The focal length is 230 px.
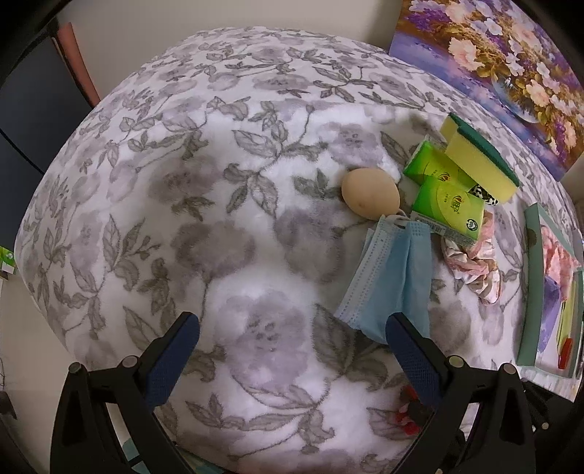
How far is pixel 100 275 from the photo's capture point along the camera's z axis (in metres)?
0.152

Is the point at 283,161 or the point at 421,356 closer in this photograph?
the point at 421,356

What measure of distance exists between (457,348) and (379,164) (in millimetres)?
187

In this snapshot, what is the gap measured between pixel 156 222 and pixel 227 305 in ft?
0.322

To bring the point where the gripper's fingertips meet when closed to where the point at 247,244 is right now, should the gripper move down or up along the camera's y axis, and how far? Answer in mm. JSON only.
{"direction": "up", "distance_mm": 39}

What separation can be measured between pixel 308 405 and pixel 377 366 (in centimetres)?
5.8

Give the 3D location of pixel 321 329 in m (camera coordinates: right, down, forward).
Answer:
(0.021, 0.055, 0.149)

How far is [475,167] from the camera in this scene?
0.396 feet

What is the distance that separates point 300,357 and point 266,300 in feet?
0.153

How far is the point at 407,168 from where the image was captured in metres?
0.184

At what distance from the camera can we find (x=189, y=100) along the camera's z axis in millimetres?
221

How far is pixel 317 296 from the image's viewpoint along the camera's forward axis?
0.156 metres

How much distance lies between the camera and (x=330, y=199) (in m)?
0.179

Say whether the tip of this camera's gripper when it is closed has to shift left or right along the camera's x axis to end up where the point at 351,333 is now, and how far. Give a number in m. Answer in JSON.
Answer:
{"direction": "right", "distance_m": 0.043}

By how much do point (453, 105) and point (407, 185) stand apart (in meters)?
0.268

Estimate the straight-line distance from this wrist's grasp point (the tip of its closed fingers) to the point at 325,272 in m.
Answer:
0.044

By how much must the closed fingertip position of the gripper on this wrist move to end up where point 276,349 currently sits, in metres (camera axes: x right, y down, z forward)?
(-0.010, 0.034, 0.013)

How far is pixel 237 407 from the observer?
0.129 m

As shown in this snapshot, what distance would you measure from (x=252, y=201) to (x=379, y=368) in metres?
0.164

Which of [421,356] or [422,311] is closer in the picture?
[421,356]

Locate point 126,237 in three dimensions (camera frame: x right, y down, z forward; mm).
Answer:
(-149, -12, 164)

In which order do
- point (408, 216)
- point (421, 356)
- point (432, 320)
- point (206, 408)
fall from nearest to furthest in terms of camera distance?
1. point (421, 356)
2. point (206, 408)
3. point (432, 320)
4. point (408, 216)

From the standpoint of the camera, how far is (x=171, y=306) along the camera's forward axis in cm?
14.9

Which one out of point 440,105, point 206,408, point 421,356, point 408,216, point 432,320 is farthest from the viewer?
point 440,105

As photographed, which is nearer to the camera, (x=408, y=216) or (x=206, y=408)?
(x=206, y=408)

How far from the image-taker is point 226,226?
0.556ft

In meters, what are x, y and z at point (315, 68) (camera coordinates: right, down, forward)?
(0.036, -0.270, 0.250)
